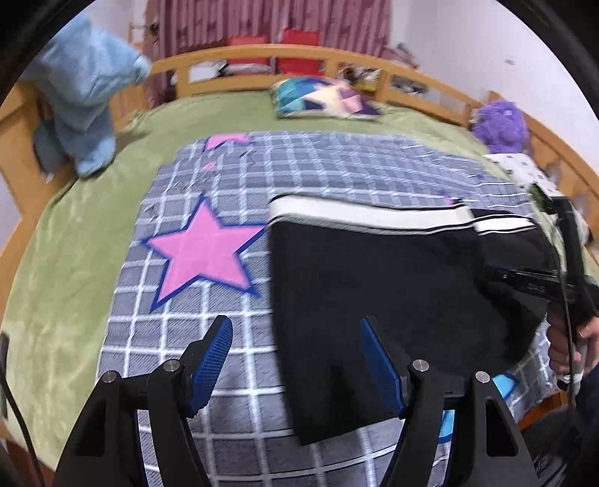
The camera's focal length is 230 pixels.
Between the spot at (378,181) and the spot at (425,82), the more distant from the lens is the spot at (425,82).
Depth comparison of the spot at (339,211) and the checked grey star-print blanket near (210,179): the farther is the checked grey star-print blanket near (210,179).
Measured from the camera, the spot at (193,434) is 5.4in away.
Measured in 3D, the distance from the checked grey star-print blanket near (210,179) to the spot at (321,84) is 24.1in.
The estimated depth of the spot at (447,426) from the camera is 5.5in.
